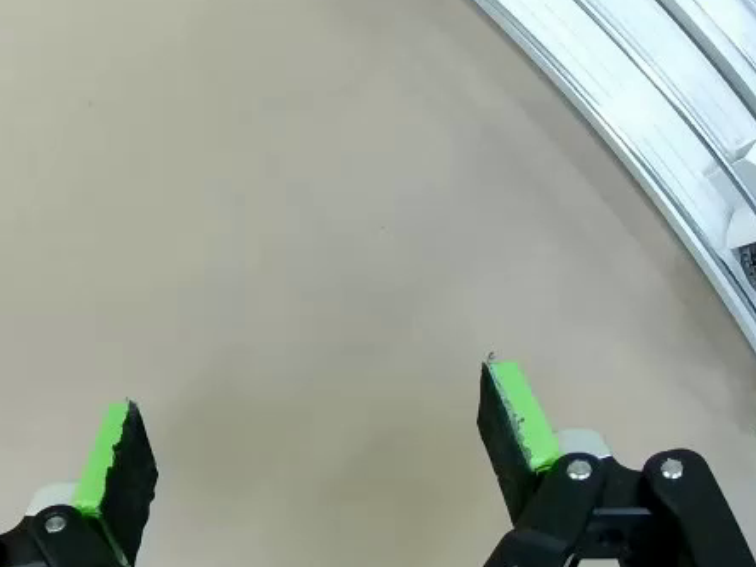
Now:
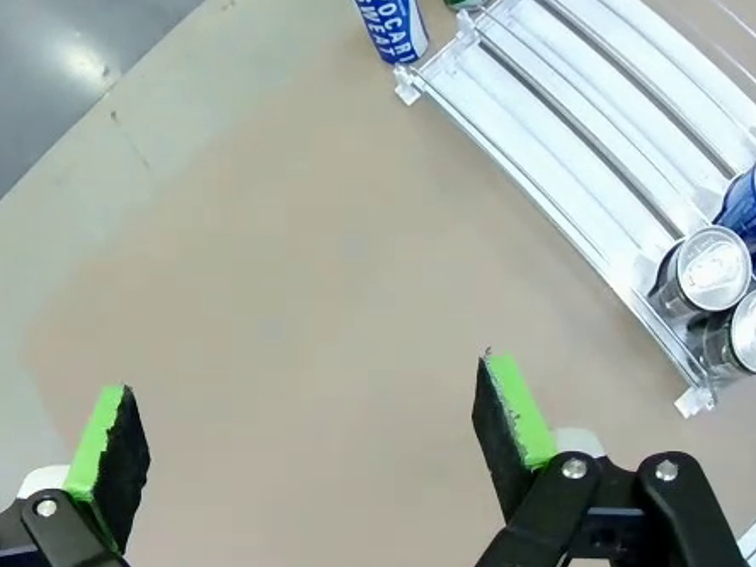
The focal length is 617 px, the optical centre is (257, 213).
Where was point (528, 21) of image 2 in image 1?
out of view
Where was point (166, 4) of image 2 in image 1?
out of view
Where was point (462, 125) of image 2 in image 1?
out of view
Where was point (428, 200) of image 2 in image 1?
[314, 41]
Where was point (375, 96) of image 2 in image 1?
out of view
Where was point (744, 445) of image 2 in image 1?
out of view
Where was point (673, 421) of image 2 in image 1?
[751, 455]
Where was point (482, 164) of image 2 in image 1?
out of view
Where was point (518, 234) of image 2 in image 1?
[493, 110]
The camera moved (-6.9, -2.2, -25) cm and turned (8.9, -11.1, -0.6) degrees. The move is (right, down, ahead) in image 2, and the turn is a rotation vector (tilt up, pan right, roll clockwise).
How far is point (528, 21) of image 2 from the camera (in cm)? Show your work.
In image 1: out of view, so can't triangulate
Estimated depth ≈ 51.0 cm
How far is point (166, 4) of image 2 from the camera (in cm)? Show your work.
In image 1: out of view, so can't triangulate
Estimated depth ≈ 190.7 cm
